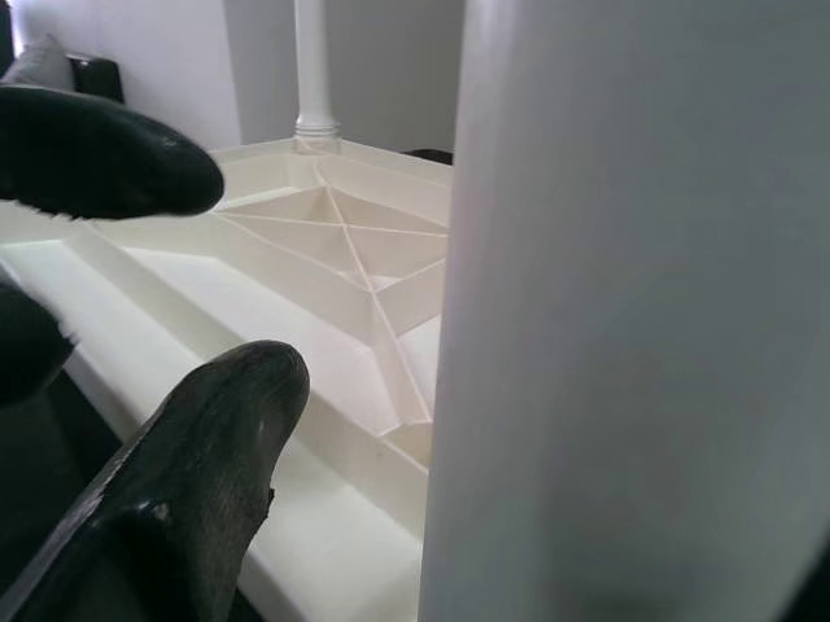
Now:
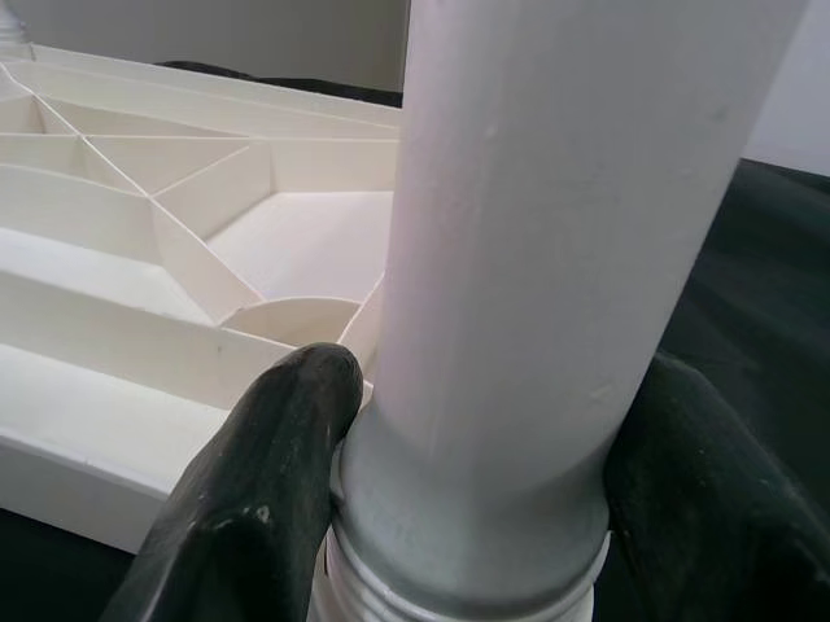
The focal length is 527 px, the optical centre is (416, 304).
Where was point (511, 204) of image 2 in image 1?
out of view
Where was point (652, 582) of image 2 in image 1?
out of view
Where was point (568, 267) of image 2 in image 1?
out of view
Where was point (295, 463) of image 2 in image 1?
on the gripper
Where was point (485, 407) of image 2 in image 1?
out of view
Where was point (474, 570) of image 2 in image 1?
out of view
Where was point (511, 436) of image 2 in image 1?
out of view
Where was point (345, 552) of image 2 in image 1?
out of view
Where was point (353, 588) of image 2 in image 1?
out of view
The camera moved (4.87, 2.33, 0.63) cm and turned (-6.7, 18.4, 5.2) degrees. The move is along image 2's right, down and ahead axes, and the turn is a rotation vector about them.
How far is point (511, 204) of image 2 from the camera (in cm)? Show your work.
Same point in image 1: out of view, so can't triangulate
Depth ≈ 5.5 cm
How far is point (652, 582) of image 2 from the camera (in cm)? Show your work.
Same point in image 1: out of view, so can't triangulate
Depth ≈ 6.5 cm
